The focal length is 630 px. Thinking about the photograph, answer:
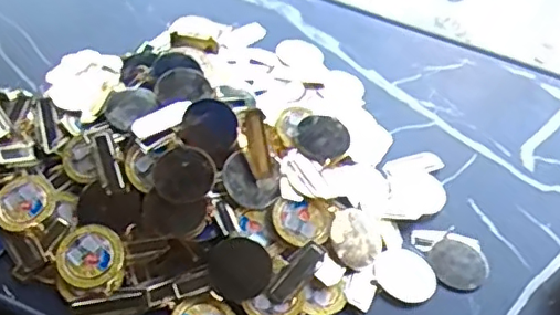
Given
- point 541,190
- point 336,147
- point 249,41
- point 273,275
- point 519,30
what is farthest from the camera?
point 519,30

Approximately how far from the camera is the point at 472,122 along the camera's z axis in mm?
511

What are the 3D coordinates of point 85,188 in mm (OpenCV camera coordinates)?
(-119, 19, 379)

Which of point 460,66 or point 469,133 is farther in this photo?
point 460,66

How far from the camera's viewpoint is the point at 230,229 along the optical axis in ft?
1.237

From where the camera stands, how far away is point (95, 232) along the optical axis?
36.3cm

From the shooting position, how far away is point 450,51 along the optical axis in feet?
1.870

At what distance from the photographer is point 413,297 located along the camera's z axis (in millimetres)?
392

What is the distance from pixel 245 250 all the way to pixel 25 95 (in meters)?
0.184

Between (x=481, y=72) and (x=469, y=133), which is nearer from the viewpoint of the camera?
(x=469, y=133)

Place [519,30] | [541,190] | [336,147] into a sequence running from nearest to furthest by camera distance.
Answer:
[336,147], [541,190], [519,30]

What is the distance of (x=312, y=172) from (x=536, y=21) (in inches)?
70.65

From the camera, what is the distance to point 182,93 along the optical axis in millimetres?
411

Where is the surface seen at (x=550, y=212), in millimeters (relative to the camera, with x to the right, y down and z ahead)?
(190, 39, 462)

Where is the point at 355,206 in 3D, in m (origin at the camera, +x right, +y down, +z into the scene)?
(0.048, 0.031, 0.414)

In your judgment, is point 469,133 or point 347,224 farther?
point 469,133

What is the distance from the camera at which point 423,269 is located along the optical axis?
406 millimetres

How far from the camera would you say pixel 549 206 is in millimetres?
466

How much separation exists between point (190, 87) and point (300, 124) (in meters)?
0.078

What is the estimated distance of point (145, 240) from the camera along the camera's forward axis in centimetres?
36.8

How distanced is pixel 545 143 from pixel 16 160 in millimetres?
389

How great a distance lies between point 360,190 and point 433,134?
0.102 m

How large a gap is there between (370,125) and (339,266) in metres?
0.133
